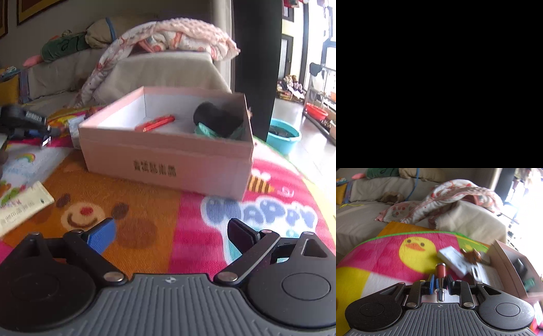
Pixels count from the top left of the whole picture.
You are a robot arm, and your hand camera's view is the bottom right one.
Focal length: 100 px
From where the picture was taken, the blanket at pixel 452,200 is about 322 millimeters away.
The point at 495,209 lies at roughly 391 millimeters from the camera.
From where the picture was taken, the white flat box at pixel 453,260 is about 202 millimeters away.
